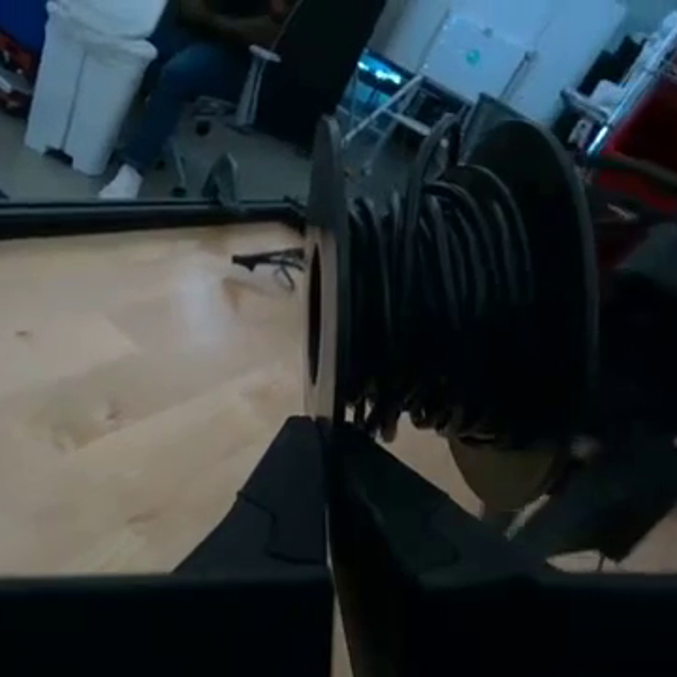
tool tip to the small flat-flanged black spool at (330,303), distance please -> approx. 2.7 centimetres
